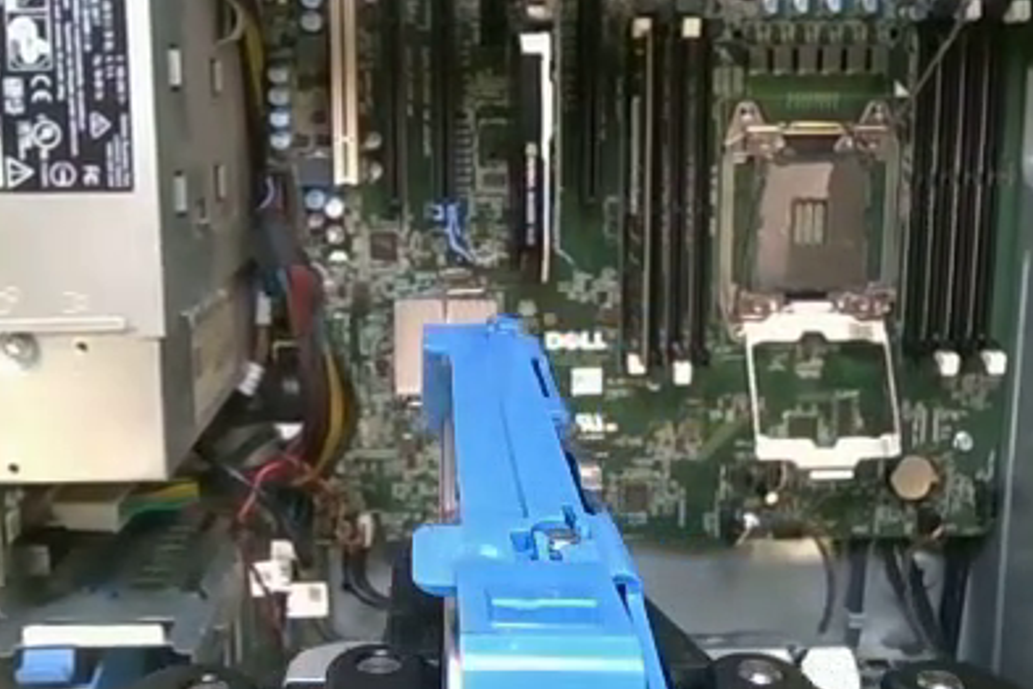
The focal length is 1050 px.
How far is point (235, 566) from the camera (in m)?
0.41
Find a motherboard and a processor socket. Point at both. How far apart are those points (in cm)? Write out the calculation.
Motherboard: pixel (682, 114), depth ≈ 44.4 cm
Processor socket: pixel (810, 190), depth ≈ 45.2 cm
Gap in the image plane ≈ 6.6 cm
Depth gap = 45.2 − 44.4 = 0.8 cm
Straight-line distance = √(gap in the image plane² + depth gap²) = √(6.6² + 0.8²) = 6.6 cm
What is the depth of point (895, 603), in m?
0.50
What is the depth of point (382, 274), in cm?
45.9
